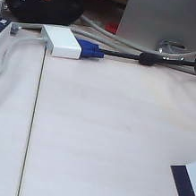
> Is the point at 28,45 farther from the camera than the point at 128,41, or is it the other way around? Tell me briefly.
Looks like the point at 128,41.
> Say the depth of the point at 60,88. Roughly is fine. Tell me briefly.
About 0.45 metres from the camera.
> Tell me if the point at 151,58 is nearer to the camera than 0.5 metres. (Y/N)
N
